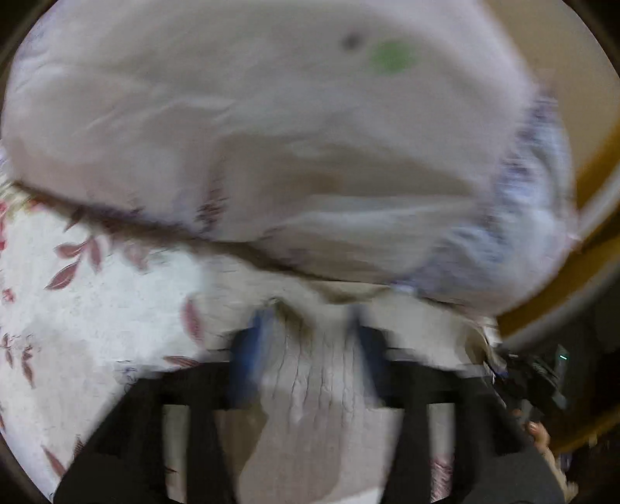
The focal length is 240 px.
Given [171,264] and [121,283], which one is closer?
[121,283]

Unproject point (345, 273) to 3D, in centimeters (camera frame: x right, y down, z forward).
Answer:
(3.5, 1.8, 24.0)

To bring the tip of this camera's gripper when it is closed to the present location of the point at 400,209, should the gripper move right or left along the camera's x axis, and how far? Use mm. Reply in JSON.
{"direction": "right", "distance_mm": 71}

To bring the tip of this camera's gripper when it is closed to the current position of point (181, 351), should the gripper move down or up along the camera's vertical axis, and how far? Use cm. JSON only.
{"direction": "down", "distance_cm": 3.4}

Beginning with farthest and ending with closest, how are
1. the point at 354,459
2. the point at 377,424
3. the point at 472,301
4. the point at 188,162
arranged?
1. the point at 472,301
2. the point at 377,424
3. the point at 354,459
4. the point at 188,162

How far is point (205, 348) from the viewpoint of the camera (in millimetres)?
155

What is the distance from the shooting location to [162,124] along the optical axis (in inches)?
4.11

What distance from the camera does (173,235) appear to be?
7.25 inches

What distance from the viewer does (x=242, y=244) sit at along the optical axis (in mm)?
218

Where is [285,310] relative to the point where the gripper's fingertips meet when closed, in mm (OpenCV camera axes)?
(-22, 15, 80)

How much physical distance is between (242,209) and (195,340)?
10.4 cm

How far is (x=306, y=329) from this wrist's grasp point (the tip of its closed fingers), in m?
0.088

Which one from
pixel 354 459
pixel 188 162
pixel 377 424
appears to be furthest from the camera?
pixel 377 424

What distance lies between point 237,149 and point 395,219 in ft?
0.430

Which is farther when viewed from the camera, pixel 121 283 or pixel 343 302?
pixel 343 302

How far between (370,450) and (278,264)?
210 mm

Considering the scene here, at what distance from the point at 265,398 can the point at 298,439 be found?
4.3 centimetres

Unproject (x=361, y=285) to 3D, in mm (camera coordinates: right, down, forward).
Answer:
(57, 33, 259)

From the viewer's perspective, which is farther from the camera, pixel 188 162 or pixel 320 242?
pixel 320 242

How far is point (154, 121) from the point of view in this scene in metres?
0.101

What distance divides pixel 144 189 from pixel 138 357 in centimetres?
12.1

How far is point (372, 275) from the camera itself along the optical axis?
241mm

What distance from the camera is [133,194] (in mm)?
144

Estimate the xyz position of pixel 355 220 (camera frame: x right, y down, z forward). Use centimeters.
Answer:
(3.5, -2.7, 18.3)

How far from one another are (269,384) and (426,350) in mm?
236

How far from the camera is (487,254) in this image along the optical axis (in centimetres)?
25.5

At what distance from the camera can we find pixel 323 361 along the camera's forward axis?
203 mm
